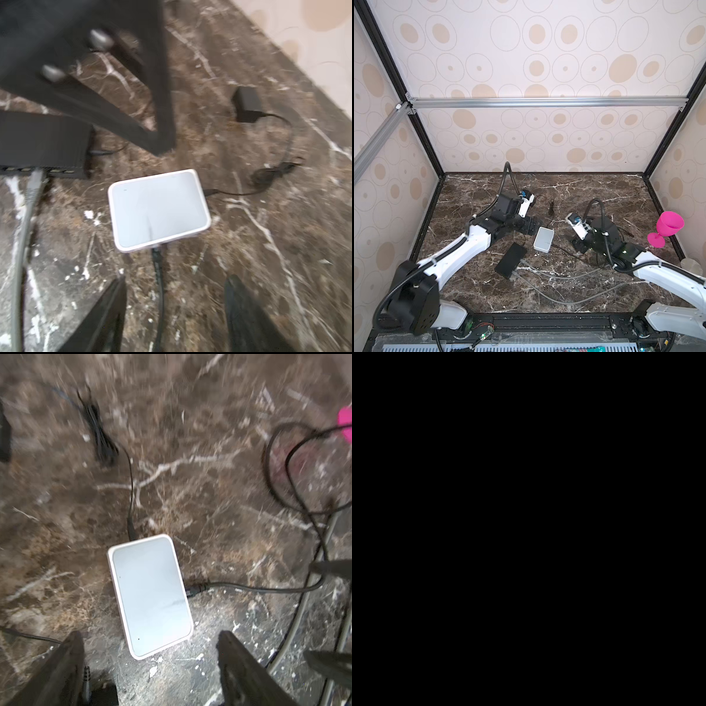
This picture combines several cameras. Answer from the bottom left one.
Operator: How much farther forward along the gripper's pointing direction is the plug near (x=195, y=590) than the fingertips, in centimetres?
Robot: It's 11.1 cm.
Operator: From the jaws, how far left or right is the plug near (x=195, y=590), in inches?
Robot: Roughly 2.1 in right for the plug near (x=195, y=590).
